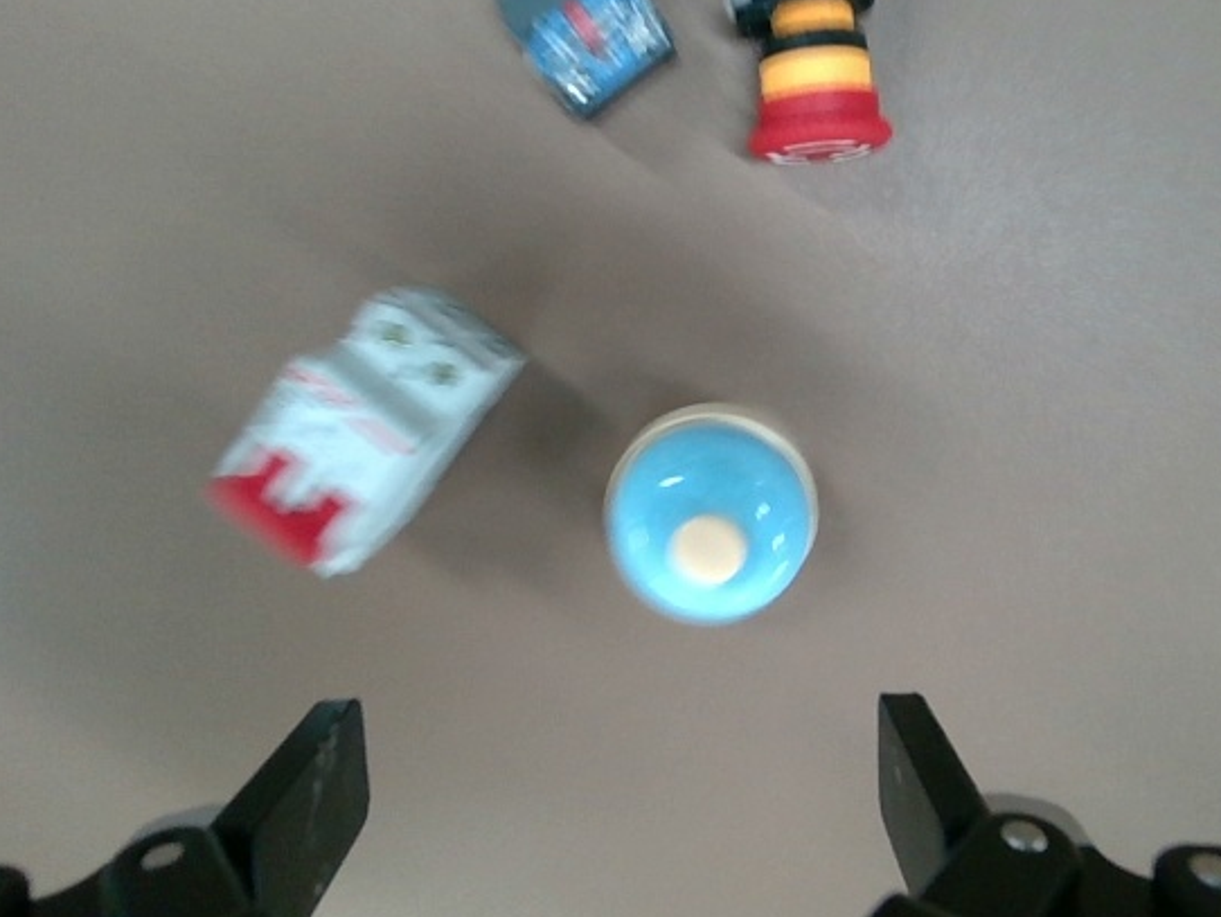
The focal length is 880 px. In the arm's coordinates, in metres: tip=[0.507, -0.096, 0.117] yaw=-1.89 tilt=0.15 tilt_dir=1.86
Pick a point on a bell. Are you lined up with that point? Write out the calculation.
Bell: at (713, 517)
Spot straight below the gripper: (670, 555)
Offset right in the image ≈ 0.011 m
Offset up in the image ≈ 0.011 m
Image right, in the arm's axes = (cos(yaw), sin(yaw)) = (cos(-1.89), sin(-1.89)) = (-0.314, -0.949)
Image up, in the arm's axes = (-sin(yaw), cos(yaw)) = (0.949, -0.314)
Move = offset right × image right + offset up × image up = 0.011 × (-0.314, -0.949) + 0.011 × (0.949, -0.314) = (0.007, -0.014) m
New position = tip + move = (0.507, -0.096) + (0.007, -0.014) = (0.514, -0.110) m
Distance to move = √(0.007² + (-0.014)²) = 0.016 m
Lined up (within 0.02 m)? 0.016 < 0.02, so yes
